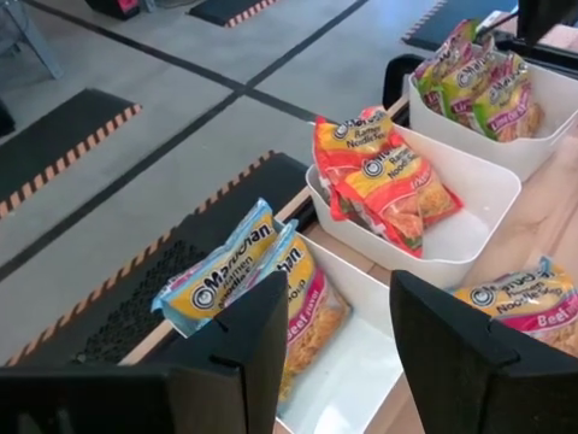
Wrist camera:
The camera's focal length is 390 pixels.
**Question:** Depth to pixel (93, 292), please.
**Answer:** I'd estimate 1.513 metres.

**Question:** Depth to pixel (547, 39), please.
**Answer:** I'd estimate 0.676 metres.

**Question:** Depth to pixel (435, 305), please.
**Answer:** I'd estimate 0.081 metres.

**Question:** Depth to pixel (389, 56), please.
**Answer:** I'd estimate 2.222 metres.

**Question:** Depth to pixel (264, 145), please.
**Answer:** I'd estimate 1.891 metres.

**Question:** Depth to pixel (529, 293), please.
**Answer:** I'd estimate 0.356 metres.

